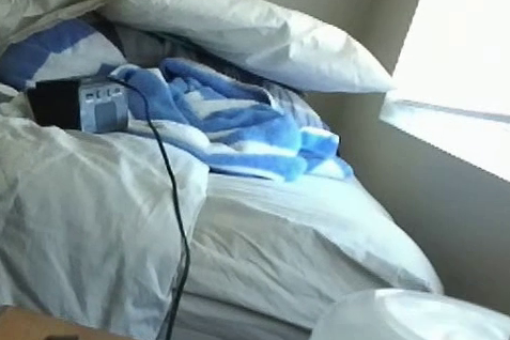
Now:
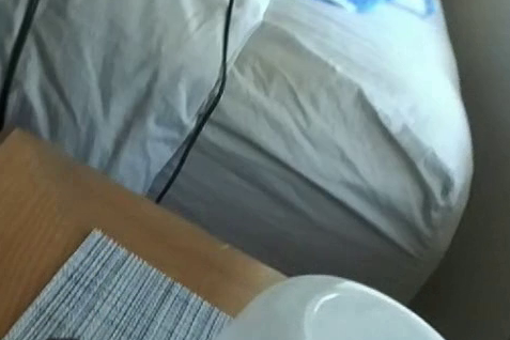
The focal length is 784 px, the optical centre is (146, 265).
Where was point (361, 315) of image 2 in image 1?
[434, 307]
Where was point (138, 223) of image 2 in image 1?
out of view
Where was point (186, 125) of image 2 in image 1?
[163, 301]
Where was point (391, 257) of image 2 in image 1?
out of view
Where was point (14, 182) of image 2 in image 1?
out of view
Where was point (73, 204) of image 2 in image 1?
out of view
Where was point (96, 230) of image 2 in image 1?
out of view
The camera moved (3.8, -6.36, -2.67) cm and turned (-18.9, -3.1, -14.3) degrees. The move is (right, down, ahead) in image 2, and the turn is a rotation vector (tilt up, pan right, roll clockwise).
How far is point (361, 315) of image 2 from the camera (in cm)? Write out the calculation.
In image 1: (434, 307)
Lens distortion: small
Without the rotation = (434, 307) rotated by (18.9, 3.1, 14.3) degrees = (503, 124)
Disparity in y = 124 - 315 = -191 px
Pixels from centre = 124 - 265 = -141 px
Depth = (focal length × move down - pixels from centre × move ahead) / disparity = (784 × (-6.36) - (-141) × (-2.67)) / (-191) = (-4986.24 - 376.47) / (-191) = -5362.71 / (-191) = 28.1 cm
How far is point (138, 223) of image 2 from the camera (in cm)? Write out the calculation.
In image 1: out of view, so can't triangulate
Estimated depth ≈ 47.8 cm
